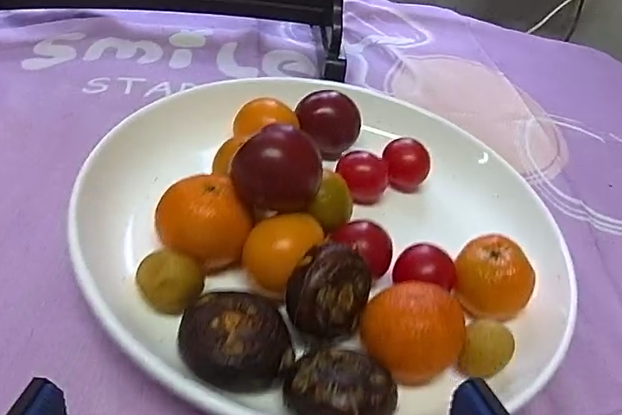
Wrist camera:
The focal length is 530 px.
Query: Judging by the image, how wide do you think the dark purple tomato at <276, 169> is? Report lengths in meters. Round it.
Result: 0.04 meters.
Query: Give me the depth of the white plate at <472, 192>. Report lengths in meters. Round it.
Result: 0.32 meters.
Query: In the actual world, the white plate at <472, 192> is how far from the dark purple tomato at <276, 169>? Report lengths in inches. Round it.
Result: 6 inches.
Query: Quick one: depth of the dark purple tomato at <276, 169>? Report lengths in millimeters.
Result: 221 millimeters.
